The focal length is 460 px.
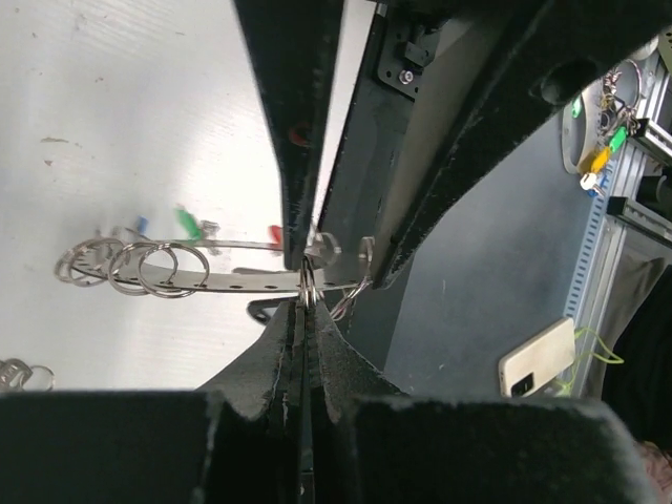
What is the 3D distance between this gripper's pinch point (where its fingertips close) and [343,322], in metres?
0.334

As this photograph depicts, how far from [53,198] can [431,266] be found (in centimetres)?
38.8

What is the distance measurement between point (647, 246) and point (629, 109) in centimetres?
37.7

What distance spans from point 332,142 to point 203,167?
0.129m

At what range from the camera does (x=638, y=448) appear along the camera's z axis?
0.876 metres

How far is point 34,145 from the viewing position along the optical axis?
309 mm

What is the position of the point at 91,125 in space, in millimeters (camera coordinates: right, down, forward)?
(-181, -94, 327)

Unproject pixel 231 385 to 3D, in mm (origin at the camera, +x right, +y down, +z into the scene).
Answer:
(-18, 23, 78)

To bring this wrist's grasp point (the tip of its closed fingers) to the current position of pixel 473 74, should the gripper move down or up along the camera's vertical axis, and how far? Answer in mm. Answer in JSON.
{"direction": "up", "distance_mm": 52}

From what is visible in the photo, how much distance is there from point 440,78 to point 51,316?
341 mm

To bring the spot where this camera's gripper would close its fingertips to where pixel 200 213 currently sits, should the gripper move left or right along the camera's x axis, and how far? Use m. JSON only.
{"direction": "left", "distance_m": 0.106}

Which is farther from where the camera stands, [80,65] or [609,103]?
[609,103]

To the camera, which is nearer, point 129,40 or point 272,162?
point 129,40

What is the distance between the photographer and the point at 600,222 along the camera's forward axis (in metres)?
0.722

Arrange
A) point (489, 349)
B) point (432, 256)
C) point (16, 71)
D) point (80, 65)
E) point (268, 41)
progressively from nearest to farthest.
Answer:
point (268, 41) < point (16, 71) < point (80, 65) < point (432, 256) < point (489, 349)

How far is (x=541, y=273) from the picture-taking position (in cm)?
65.9

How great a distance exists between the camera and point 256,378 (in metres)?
0.083

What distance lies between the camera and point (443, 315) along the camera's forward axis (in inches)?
22.09

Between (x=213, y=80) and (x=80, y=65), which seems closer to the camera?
(x=80, y=65)

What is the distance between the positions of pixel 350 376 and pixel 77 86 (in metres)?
0.334

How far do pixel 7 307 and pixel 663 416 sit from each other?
3.654 feet

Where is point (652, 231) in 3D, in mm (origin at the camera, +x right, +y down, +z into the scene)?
(521, -34, 775)

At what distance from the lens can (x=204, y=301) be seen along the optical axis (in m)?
0.394

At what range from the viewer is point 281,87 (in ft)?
0.281

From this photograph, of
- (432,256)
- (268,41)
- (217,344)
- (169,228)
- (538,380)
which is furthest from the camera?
(538,380)

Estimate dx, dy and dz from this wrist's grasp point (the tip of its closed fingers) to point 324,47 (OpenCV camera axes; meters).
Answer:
(0.008, -0.055, -0.070)

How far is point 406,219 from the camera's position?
4.40 inches
